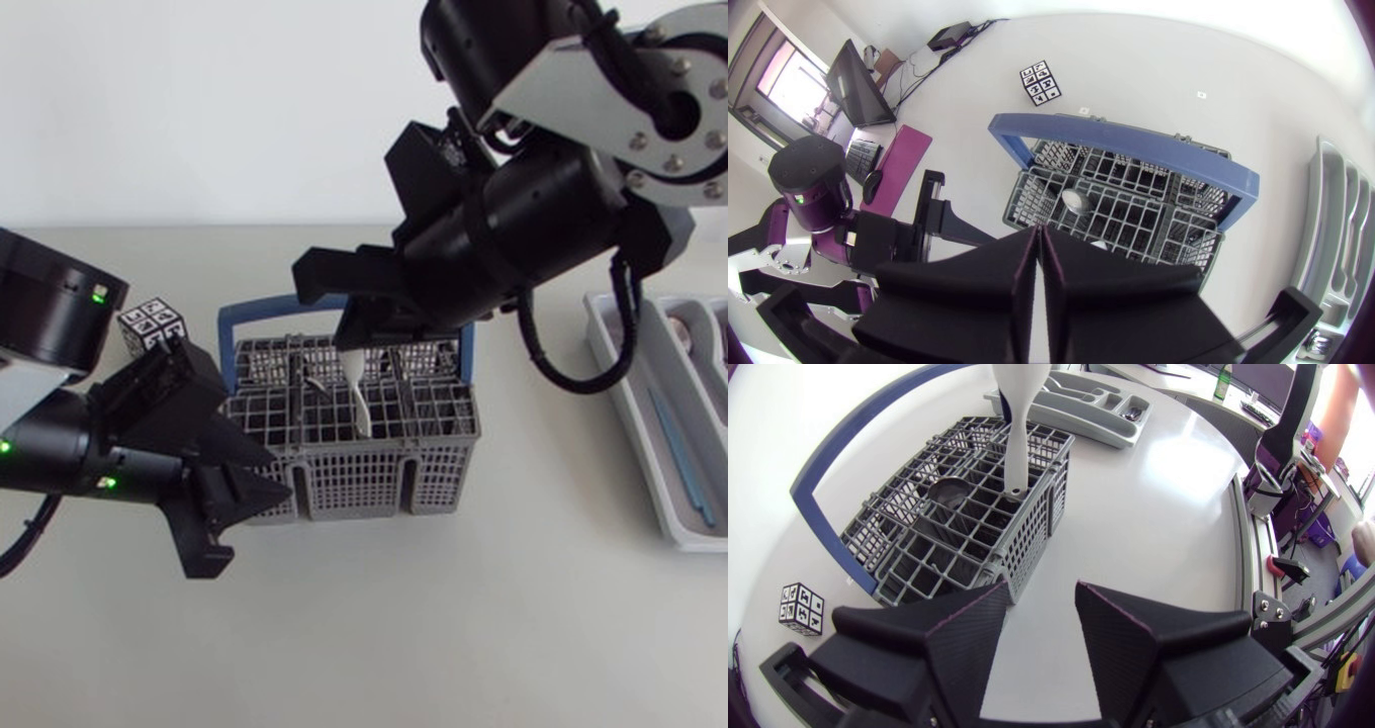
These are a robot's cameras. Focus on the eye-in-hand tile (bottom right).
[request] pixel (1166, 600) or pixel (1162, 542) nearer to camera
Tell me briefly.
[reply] pixel (1166, 600)
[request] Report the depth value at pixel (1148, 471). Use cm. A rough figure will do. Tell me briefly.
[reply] 38 cm from the camera.
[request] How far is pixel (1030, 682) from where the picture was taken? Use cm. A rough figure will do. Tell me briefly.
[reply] Close to 19 cm.
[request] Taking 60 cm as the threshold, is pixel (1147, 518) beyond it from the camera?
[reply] no
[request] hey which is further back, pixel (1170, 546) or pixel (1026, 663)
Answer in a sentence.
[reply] The farther one is pixel (1170, 546).
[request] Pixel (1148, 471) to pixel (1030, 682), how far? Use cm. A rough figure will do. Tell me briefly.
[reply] Best guess: 38 cm.
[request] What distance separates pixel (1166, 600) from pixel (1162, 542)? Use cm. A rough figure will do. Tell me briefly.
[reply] Just about 9 cm.
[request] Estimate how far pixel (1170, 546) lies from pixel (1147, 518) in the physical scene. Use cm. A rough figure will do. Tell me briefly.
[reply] Around 6 cm.
